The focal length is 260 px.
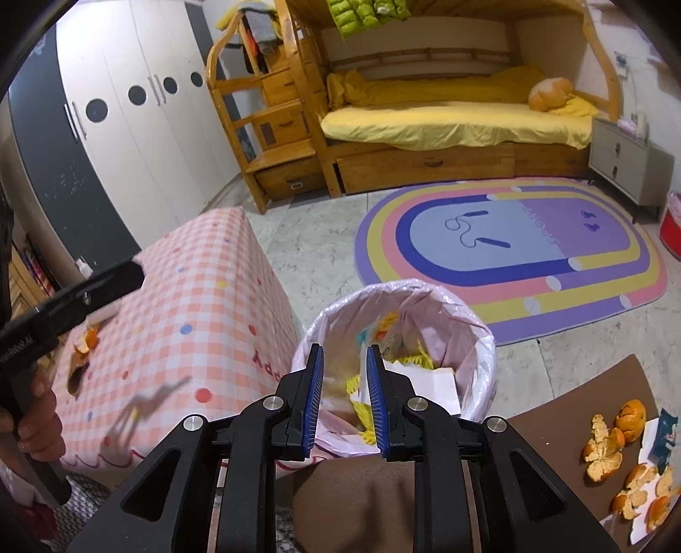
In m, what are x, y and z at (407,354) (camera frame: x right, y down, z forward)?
(0.116, 0.118, 0.459)

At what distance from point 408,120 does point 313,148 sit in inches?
20.35

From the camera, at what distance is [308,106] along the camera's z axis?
100.0 centimetres

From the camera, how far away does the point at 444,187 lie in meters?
1.155

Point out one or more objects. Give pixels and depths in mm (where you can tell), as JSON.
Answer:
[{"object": "checked table", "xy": [204, 306], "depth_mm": 270}, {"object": "lined bin", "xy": [481, 340], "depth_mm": 305}, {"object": "white wardrobe", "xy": [127, 127]}]

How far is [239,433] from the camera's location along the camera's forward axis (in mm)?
62

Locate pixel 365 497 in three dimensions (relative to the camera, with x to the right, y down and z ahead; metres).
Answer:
(0.020, 0.196, 0.190)

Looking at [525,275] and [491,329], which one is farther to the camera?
[525,275]

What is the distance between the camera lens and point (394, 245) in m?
0.932

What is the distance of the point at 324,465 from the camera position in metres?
0.227

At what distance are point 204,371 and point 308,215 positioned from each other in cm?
114.8

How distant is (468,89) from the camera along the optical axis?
1479mm

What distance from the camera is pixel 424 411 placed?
0.241 ft

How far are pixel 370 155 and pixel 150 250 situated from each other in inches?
41.21

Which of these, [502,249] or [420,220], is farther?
[420,220]

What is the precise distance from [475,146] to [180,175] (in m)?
1.847

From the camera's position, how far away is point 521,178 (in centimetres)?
108.3

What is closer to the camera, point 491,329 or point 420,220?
point 491,329
